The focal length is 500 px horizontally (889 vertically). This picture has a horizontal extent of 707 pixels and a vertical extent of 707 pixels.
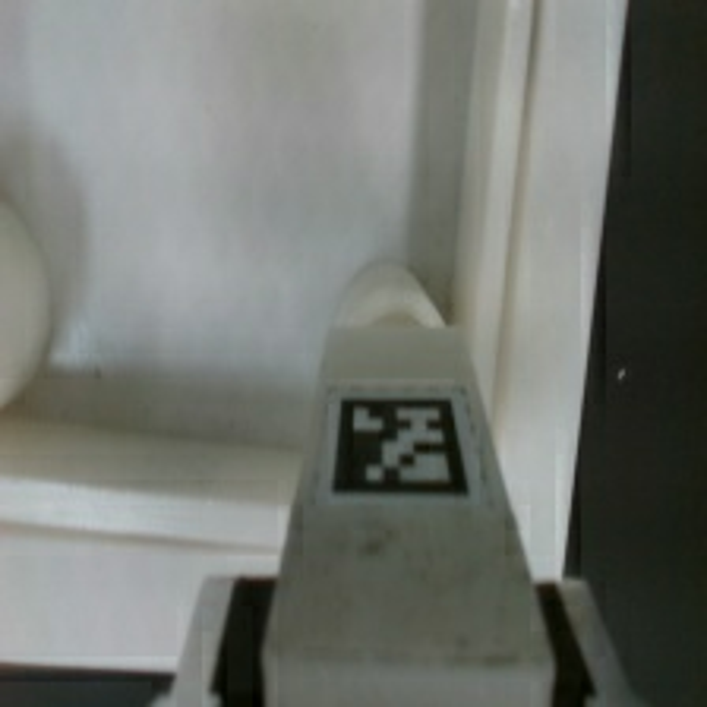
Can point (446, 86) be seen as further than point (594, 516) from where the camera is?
No

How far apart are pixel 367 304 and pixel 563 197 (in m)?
0.05

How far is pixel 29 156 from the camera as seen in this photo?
141 mm

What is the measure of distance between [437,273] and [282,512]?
0.201 feet

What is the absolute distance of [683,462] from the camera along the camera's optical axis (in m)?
0.17

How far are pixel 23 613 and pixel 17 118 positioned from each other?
0.250ft

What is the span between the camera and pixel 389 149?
0.15m

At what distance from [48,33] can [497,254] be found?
0.13 meters

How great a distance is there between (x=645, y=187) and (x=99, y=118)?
163 millimetres

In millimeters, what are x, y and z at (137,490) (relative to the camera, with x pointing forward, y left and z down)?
(130, 57, 21)

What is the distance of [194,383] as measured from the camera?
5.99 inches

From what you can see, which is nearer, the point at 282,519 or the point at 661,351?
the point at 282,519

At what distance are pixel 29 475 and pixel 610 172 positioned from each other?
6.69 inches

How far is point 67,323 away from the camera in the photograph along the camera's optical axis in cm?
14.8

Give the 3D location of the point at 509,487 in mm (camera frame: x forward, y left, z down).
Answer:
(134, -41, 21)

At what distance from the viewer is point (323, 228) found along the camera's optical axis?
14.9cm

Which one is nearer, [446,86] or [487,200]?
[487,200]

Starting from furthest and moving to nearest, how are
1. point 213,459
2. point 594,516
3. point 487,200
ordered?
point 594,516, point 213,459, point 487,200

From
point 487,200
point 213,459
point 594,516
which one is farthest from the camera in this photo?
point 594,516

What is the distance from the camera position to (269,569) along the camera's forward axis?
13.5 cm

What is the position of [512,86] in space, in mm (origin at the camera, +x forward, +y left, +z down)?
(120, -37, -35)

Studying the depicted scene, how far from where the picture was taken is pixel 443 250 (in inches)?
5.97

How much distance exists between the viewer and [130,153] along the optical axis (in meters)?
0.14
